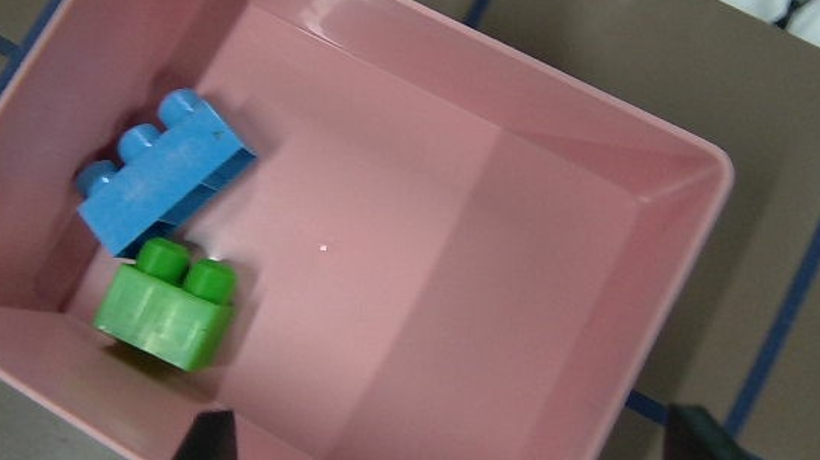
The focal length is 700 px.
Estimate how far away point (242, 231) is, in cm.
42.1
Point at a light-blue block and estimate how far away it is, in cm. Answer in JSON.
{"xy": [157, 178], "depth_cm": 39.6}
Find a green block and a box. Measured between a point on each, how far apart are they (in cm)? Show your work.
Green block: at (168, 314), depth ≈ 38.6 cm
Box: at (406, 52), depth ≈ 38.5 cm
Difference across the image ≈ 19.6 cm
Depth difference = 38.6 − 38.5 = 0.1 cm
Straight-line distance = √(difference across the image² + depth difference²) = √(19.6² + 0.1²) = 19.6 cm
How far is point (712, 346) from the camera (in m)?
0.39
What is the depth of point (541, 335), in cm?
39.8
